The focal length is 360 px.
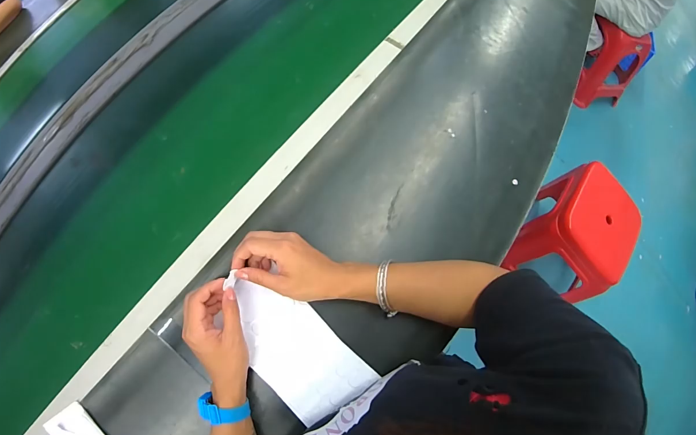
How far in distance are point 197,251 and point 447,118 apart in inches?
15.67

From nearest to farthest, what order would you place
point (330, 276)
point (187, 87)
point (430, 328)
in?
point (330, 276)
point (430, 328)
point (187, 87)

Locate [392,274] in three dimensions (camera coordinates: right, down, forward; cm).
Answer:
(5.1, 6.4, 39.4)

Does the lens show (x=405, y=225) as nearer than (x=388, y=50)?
Yes

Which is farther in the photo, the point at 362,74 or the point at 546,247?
the point at 546,247

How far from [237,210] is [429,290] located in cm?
25.1

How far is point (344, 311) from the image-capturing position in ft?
1.368

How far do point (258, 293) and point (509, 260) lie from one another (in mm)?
948

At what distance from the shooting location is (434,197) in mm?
472

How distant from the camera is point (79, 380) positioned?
34.6 cm

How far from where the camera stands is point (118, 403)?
1.147 feet

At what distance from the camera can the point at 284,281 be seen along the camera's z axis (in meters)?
0.369

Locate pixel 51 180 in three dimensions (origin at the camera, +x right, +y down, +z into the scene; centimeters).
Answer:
(-47.9, -5.1, 42.7)

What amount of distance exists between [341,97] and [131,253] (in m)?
0.362

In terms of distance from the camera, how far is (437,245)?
459mm

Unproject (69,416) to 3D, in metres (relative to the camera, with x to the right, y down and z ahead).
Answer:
(-0.372, 0.305, 0.329)

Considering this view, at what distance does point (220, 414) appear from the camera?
0.327 m

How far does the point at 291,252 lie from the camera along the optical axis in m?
0.365

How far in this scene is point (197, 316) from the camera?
0.334m

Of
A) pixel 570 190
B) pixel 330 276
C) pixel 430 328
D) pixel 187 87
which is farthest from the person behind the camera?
pixel 570 190

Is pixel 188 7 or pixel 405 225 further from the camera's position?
pixel 188 7

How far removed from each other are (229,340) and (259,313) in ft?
0.240

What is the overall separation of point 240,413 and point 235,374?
0.055 metres
